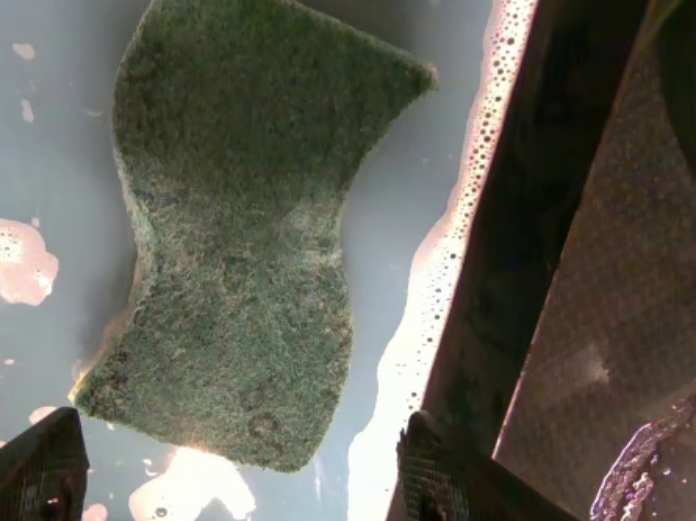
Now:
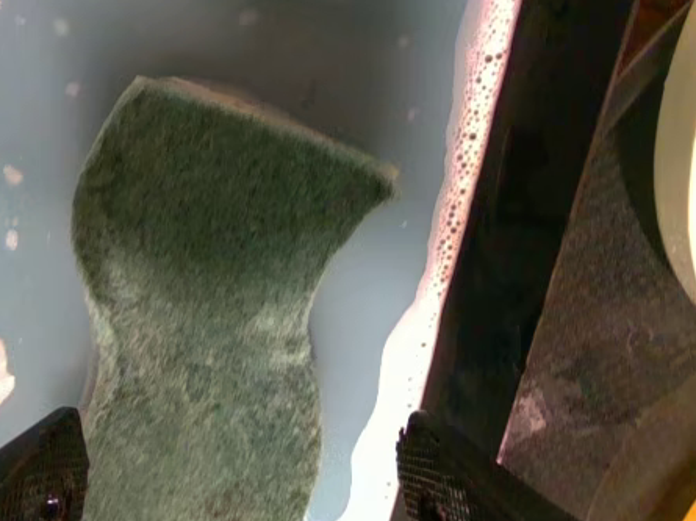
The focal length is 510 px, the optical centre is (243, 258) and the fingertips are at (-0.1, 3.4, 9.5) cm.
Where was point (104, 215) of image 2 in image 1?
[144, 105]
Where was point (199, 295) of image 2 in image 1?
[237, 186]
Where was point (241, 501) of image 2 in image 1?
[274, 396]
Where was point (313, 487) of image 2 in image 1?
[343, 387]
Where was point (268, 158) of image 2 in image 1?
[308, 47]
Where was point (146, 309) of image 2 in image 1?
[183, 204]
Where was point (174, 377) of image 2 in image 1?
[210, 271]
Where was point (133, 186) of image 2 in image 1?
[174, 76]
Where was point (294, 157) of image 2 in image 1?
[335, 46]
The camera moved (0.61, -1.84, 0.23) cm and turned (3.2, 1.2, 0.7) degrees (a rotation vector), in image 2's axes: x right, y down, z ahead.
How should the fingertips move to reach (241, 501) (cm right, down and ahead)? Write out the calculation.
In image 1: (274, 396)
Lens distortion: small
With the camera's turn undone = (274, 396) rotated by (-3.2, -1.2, -0.7) degrees = (266, 427)
Parallax in y = 427 − 501 = -74 px
Pixels from centre = 427 − 258 = 169 px
Depth = (focal length × move down − pixels from centre × move ahead) ÷ parallax = (510 × (-1.84) − 169 × 0.23) ÷ (-74) = (-938.4 − 38.87) ÷ (-74) = -977.27 ÷ (-74) = 13.2 cm
Right of the camera = (x − centre x) × depth ÷ focal length = (241 − 243) × 13.2 ÷ 510 = -0.1 cm
Down from the camera = (y − centre y) × depth ÷ focal length = (501 − 258) × 13.2 ÷ 510 = 6.3 cm
From the fingertips = (right, down, depth) − fingertips = (-0.1, 6.3, 13.2) − (-0.1, 3.4, 9.5) = (0.0, 2.9, 3.7) cm
Would the fingertips close on that exact spot? no
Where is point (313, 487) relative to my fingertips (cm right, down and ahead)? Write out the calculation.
In image 1: (343, 387)
Lens distortion: small
With the camera's turn undone = (343, 387) rotated by (-3.2, -1.2, -0.7) degrees = (335, 416)
Parallax in y = 416 − 487 = -71 px
Pixels from centre = 416 − 258 = 158 px
Depth = (focal length × move down − pixels from centre × move ahead) ÷ parallax = (510 × (-1.84) − 158 × 0.23) ÷ (-71) = (-938.4 − 36.34) ÷ (-71) = -974.74 ÷ (-71) = 13.7 cm
Right of the camera = (x − centre x) × depth ÷ focal length = (313 − 243) × 13.7 ÷ 510 = 1.9 cm
Down from the camera = (y − centre y) × depth ÷ focal length = (487 − 258) × 13.7 ÷ 510 = 6.2 cm
From the fingertips = (right, down, depth) − fingertips = (1.9, 6.2, 13.7) − (-0.1, 3.4, 9.5) = (2.0, 2.8, 4.2) cm
Would the fingertips close on that exact spot? no
